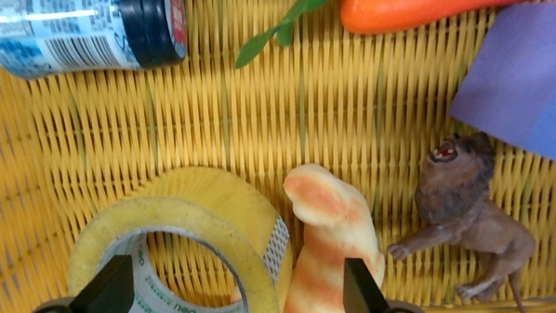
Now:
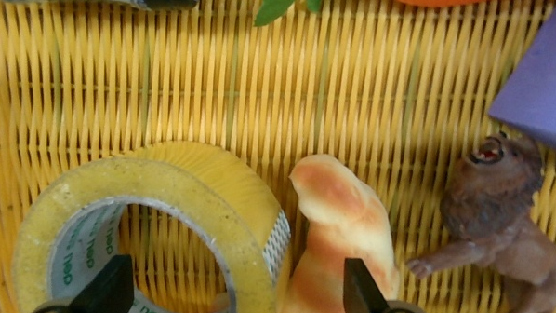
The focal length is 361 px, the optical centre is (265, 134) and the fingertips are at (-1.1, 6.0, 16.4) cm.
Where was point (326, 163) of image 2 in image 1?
[311, 173]
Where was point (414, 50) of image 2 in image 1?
[378, 67]
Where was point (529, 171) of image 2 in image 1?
[481, 164]
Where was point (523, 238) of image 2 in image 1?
[483, 218]
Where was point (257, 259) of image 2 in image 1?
[259, 265]
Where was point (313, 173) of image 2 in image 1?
[301, 183]
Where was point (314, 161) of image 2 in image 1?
[301, 173]
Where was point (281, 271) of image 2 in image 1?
[280, 269]
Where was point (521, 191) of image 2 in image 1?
[475, 181]
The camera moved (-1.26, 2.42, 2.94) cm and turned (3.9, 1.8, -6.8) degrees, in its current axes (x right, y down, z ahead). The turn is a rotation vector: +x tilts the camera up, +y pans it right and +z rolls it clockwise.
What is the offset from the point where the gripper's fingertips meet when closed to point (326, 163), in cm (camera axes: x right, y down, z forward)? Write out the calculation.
In image 1: (311, 173)
Lens distortion: small
Corrected for the turn = (311, 173) rotated by (-3.9, -1.8, 6.8) degrees = (294, 202)
Parallax in y = 202 - 163 = 39 px
Pixels from centre = 202 - 134 = 68 px
Depth = (focal length · move down - pixels from centre · move ahead) / parallax = (361 · 2.42 - 68 · 2.94) / 39 = (873.62 - 199.92) / 39 = 673.7 / 39 = 17.3 cm
Right of the camera = (x - centre x) · depth / focal length = (326 - 265) · 17.3 / 361 = 2.9 cm
Down from the camera = (y - centre y) · depth / focal length = (163 - 134) · 17.3 / 361 = 1.4 cm
From the fingertips = (right, down, depth) - fingertips = (2.9, 1.4, 17.3) - (-1.1, 6.0, 16.4) = (4.0, -4.6, 0.9) cm
If I closed now, would that point be between the fingertips? no
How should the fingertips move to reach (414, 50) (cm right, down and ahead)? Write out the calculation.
In image 1: (378, 67)
Lens distortion: small
Corrected for the turn = (378, 67) rotated by (-3.9, -1.8, 6.8) degrees = (370, 105)
Parallax in y = 105 - 50 = 55 px
Pixels from centre = 105 - 134 = -29 px
Depth = (focal length · move down - pixels from centre · move ahead) / parallax = (361 · 2.42 - (-29) · 2.94) / 55 = (873.62 - (-85.26)) / 55 = 958.88 / 55 = 17.4 cm
Right of the camera = (x - centre x) · depth / focal length = (414 - 265) · 17.4 / 361 = 7.2 cm
Down from the camera = (y - centre y) · depth / focal length = (50 - 134) · 17.4 / 361 = -4.0 cm
From the fingertips = (right, down, depth) - fingertips = (7.2, -4.0, 17.4) - (-1.1, 6.0, 16.4) = (8.3, -10.0, 1.0) cm
If I closed now, would that point be between the fingertips? no
